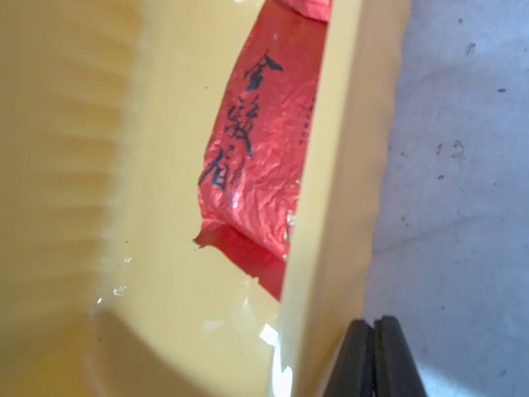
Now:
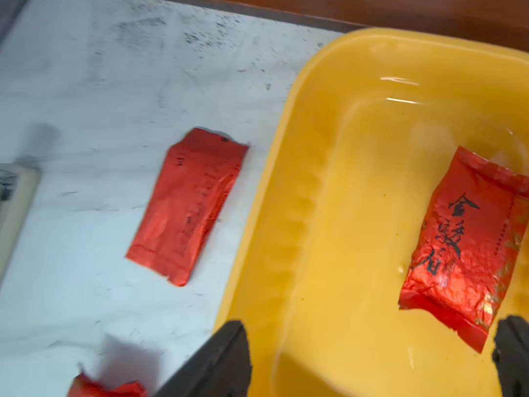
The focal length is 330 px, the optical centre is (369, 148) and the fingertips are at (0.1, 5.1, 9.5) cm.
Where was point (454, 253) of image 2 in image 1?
[245, 151]
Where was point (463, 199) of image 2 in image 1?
[264, 60]
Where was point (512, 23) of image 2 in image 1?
out of view
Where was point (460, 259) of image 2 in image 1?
[252, 160]
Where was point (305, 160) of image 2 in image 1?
[78, 55]
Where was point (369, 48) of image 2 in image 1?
out of view
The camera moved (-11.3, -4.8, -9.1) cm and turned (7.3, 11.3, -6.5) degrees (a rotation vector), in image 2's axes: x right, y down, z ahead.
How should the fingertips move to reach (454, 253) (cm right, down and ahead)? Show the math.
In image 1: (245, 151)
Lens distortion: small
Without the rotation = (245, 151) rotated by (-7.3, -11.3, 6.5) degrees = (160, 176)
Parallax in x = 160 − 454 = -294 px
Pixels from centre = 160 − 369 = -209 px
Depth = (focal length × move right − pixels from centre × move ahead) ÷ parallax = (330 × (-11.3) − (-209) × (-9.1)) ÷ (-294) = (-3729 − 1901.9) ÷ (-294) = -5630.9 ÷ (-294) = 19.2 cm
Right of the camera ≈ 4.9 cm
Down from the camera ≈ 5.7 cm
From the fingertips = (right, down, depth) − fingertips = (4.9, 5.7, 19.2) − (0.1, 5.1, 9.5) = (4.8, 0.6, 9.7) cm
Between the fingers? no
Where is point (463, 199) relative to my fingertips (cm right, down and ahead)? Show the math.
In image 1: (264, 60)
Lens distortion: small
Without the rotation = (264, 60) rotated by (-7.3, -11.3, 6.5) degrees = (200, 83)
Parallax in x = 200 − 463 = -263 px
Pixels from centre = 200 − 369 = -169 px
Depth = (focal length × move right − pixels from centre × move ahead) ÷ parallax = (330 × (-11.3) − (-169) × (-9.1)) ÷ (-263) = (-3729 − 1537.9) ÷ (-263) = -5266.9 ÷ (-263) = 20.0 cm
Right of the camera ≈ 5.7 cm
Down from the camera ≈ 2.9 cm
From the fingertips = (right, down, depth) − fingertips = (5.7, 2.9, 20.0) − (0.1, 5.1, 9.5) = (5.6, -2.2, 10.5) cm
Between the fingers? no
